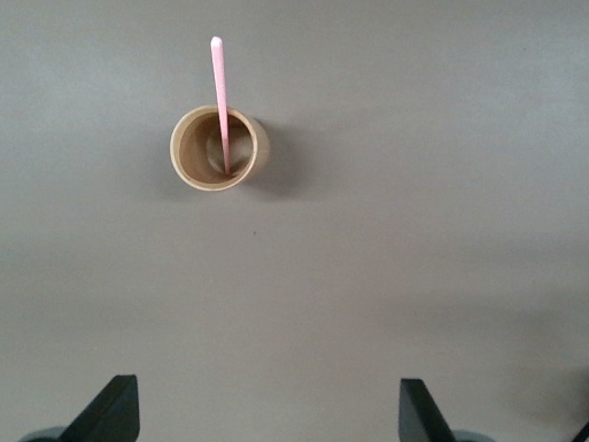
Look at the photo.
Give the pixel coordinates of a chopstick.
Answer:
(218, 87)
